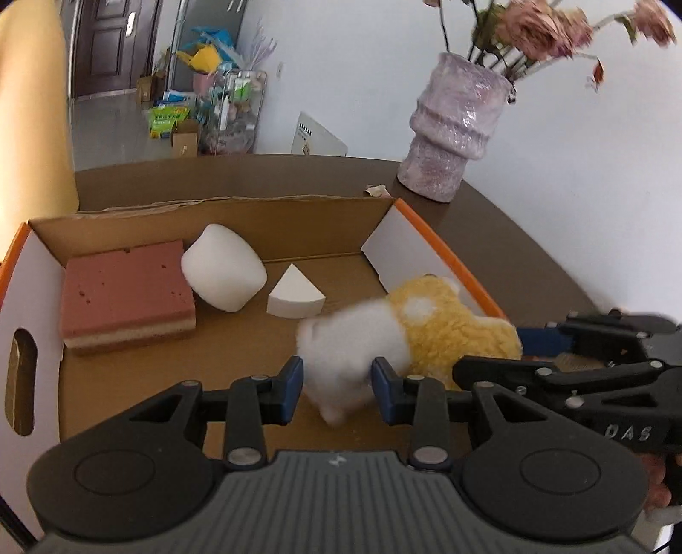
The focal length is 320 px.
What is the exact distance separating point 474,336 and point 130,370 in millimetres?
215

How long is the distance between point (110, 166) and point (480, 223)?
0.583m

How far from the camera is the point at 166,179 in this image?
34.1cm

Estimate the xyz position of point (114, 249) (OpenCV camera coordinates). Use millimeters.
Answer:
(-172, -27, 200)

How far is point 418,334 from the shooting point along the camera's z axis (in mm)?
169

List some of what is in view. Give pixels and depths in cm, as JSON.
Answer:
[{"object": "white foam cylinder", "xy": [224, 266], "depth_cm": 20.6}, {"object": "purple vase", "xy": [456, 128], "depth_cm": 40.9}, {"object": "white foam wedge", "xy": [294, 298], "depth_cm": 23.7}, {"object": "pink sponge block", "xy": [126, 294], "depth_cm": 17.8}, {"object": "open cardboard box", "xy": [299, 239], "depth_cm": 27.9}]

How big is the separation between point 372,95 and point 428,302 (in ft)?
3.198

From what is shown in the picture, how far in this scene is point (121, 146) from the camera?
1.896 metres

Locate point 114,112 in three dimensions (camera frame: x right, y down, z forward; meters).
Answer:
(-2.383, -1.825, 2.375)

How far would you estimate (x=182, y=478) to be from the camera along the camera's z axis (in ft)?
0.152

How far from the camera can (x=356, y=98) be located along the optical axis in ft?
3.220

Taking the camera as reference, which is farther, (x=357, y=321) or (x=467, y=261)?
(x=467, y=261)

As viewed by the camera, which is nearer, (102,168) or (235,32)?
(102,168)

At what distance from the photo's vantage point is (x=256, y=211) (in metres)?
0.239

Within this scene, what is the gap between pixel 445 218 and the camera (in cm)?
46.7

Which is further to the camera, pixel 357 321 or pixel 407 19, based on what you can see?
pixel 407 19

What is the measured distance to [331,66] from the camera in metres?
1.065

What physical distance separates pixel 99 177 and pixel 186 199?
142 mm
